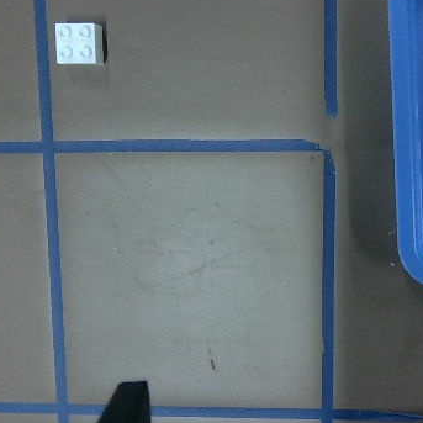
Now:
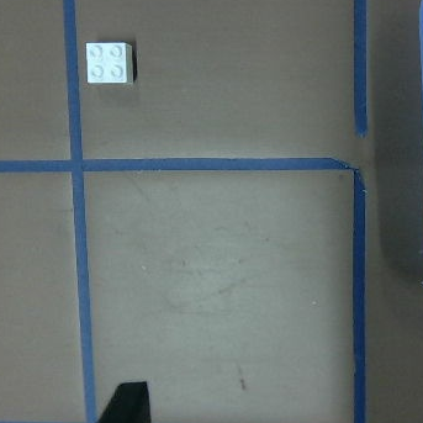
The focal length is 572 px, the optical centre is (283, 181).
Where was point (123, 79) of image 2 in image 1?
[93, 60]
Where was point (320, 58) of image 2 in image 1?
[289, 39]
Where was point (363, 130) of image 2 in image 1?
[333, 111]
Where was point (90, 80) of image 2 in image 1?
[60, 61]
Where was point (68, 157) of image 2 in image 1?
[39, 138]
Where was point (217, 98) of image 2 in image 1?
[187, 78]
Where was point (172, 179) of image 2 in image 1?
[142, 160]
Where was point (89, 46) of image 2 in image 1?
[58, 26]
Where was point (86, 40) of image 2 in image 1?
[56, 20]
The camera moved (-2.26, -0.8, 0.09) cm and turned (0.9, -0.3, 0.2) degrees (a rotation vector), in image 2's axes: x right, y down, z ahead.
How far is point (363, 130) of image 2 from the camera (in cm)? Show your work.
Same point in image 1: (333, 111)
Lens distortion: small
With the camera's turn undone = (333, 111) rotated by (-0.9, 0.3, -0.2) degrees = (336, 120)
Parallax in x = 336 - 363 = -27 px
Pixels from centre = 336 - 283 = 53 px
Depth = (focal length * move right - pixels from centre * move ahead) / parallax = (572 * (-2.26) - 53 * 0.09) / (-27) = (-1292.72 - 4.77) / (-27) = -1297.49 / (-27) = 48.1 cm
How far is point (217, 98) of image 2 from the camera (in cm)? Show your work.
Same point in image 1: (187, 78)
Lens distortion: small
With the camera's turn undone = (187, 78) rotated by (-0.9, 0.3, -0.2) degrees = (190, 88)
Parallax in x = 190 - 217 = -27 px
Pixels from centre = 190 - 283 = -93 px
Depth = (focal length * move right - pixels from centre * move ahead) / parallax = (572 * (-2.26) - (-93) * 0.09) / (-27) = (-1292.72 - (-8.37)) / (-27) = -1284.35 / (-27) = 47.6 cm
